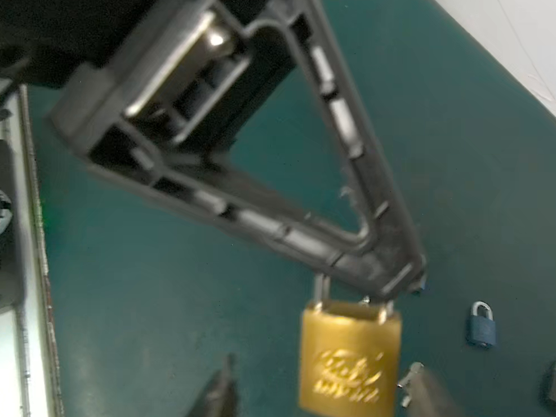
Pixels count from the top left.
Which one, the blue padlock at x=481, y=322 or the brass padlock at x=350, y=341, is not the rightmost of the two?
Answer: the brass padlock
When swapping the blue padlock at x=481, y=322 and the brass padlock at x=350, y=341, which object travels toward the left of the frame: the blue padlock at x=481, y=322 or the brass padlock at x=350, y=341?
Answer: the blue padlock
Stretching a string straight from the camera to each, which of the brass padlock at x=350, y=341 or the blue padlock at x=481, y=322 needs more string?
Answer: the blue padlock
